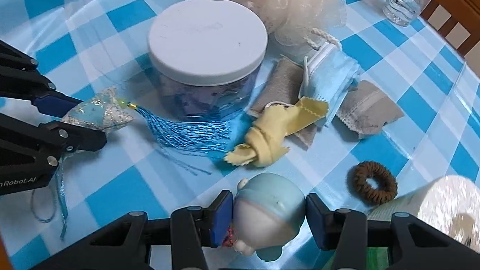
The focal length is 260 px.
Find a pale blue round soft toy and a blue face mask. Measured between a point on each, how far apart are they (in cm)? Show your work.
Pale blue round soft toy: pixel (268, 209), depth ≈ 12.9 cm
Blue face mask: pixel (330, 76), depth ≈ 23.1 cm
Difference in the image plane ≈ 10.7 cm
Depth difference = 23.1 - 12.9 = 10.2 cm
Distance = √(difference in the image plane² + depth difference²) = √(10.7² + 10.2²) = 14.8 cm
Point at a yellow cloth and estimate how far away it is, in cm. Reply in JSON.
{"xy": [275, 131], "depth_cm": 21.7}
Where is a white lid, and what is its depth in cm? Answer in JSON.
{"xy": [207, 39], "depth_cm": 19.1}
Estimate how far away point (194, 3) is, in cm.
20.8
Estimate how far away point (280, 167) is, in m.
0.23
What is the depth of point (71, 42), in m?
0.24
